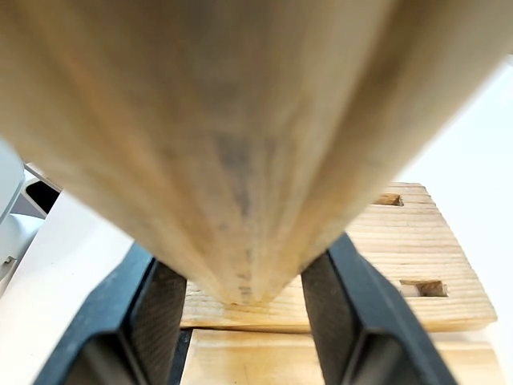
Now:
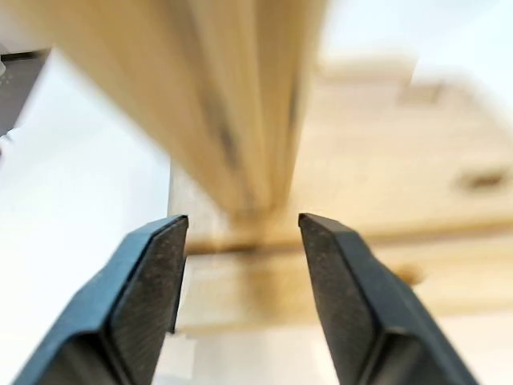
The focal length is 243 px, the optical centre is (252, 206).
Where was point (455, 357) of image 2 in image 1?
on the gripper
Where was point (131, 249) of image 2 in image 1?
on the gripper
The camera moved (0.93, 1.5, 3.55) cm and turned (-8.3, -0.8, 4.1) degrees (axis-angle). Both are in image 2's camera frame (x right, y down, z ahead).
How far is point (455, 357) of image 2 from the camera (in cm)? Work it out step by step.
In image 1: it moves with the camera, so can't triangulate
Estimated depth ≈ 5.2 cm
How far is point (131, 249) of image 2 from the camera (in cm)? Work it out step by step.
In image 1: it moves with the camera, so can't triangulate
Estimated depth ≈ 6.7 cm
